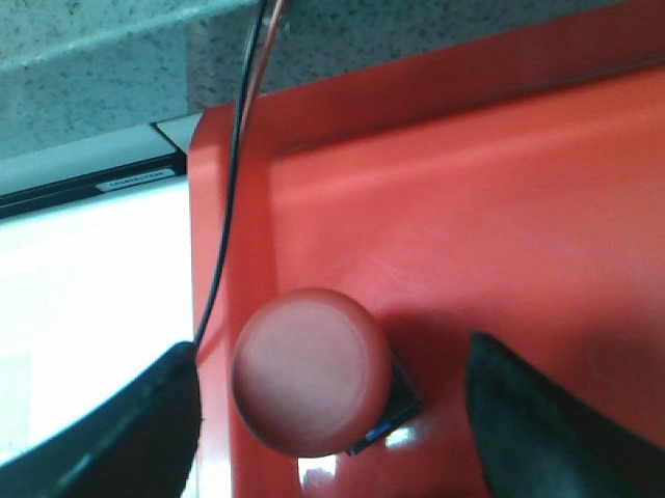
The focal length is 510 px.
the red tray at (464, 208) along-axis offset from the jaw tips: 95 mm
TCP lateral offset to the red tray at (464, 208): 50 mm to the right
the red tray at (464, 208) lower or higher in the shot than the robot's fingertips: higher
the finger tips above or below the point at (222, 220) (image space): below
